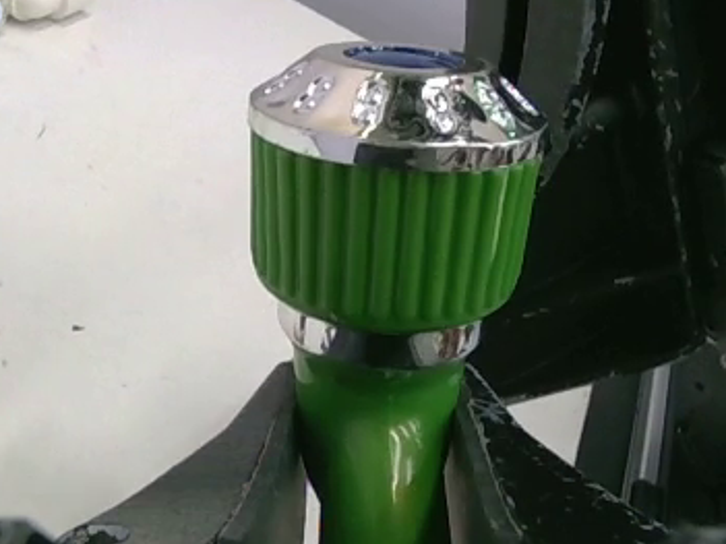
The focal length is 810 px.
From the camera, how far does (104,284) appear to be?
0.40 meters

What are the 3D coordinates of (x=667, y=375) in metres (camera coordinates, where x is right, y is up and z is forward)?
(0.189, -0.064, 0.496)

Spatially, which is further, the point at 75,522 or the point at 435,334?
the point at 75,522

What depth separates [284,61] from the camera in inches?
23.64

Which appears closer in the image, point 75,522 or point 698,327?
point 698,327

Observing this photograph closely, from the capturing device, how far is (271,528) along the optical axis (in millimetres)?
92

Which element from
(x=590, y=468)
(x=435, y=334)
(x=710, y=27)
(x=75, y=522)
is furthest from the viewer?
(x=590, y=468)

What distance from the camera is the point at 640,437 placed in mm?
452

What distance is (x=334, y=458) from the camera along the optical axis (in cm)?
11.5

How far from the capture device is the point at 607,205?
6.81 inches

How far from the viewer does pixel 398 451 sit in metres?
0.11

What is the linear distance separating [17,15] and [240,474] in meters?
0.49

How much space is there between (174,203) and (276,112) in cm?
36.9

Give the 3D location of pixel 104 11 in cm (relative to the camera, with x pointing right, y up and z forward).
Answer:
(-17.6, 17.8, 56.1)

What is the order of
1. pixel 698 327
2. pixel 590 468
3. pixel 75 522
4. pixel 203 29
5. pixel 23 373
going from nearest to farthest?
pixel 698 327 → pixel 75 522 → pixel 23 373 → pixel 590 468 → pixel 203 29

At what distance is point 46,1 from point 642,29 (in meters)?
0.46

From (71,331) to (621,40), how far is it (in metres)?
0.29

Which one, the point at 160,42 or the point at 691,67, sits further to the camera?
the point at 160,42

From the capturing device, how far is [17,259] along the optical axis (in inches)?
15.32

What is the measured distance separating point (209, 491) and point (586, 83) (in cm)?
10.2

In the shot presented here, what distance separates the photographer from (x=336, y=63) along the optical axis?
10.2 centimetres

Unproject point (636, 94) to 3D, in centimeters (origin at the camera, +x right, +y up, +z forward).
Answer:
(5.3, 3.4, 15.6)

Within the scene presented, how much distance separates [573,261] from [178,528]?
0.12 metres
